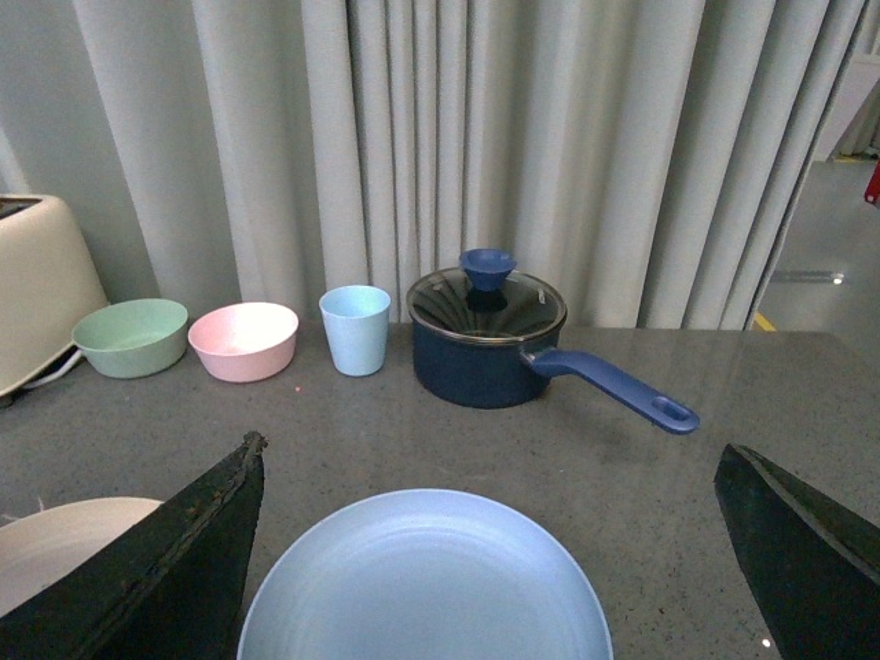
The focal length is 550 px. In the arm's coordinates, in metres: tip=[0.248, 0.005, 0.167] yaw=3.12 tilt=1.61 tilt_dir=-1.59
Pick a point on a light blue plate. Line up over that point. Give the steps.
Light blue plate: pixel (425, 583)
Where the gripper would land: below the image
Offset right in the image ~ -0.025 m
Offset up in the image ~ 0.184 m
Image right, in the arm's axes = (cos(yaw), sin(yaw)) = (cos(3.12), sin(3.12)) = (-1.000, 0.022)
Image up, in the arm's axes = (-sin(yaw), cos(yaw)) = (-0.022, -1.000)
Move = offset right * image right + offset up * image up = -0.025 * (-1.000, 0.022) + 0.184 * (-0.022, -1.000) = (0.021, -0.185) m
Goal = tip + move = (0.248, 0.005) + (0.021, -0.185) = (0.269, -0.180) m
Length of the move = sqrt(0.021**2 + (-0.185)**2) = 0.186 m
Already lined up (within 0.02 m)? 0.186 >= 0.02, so no
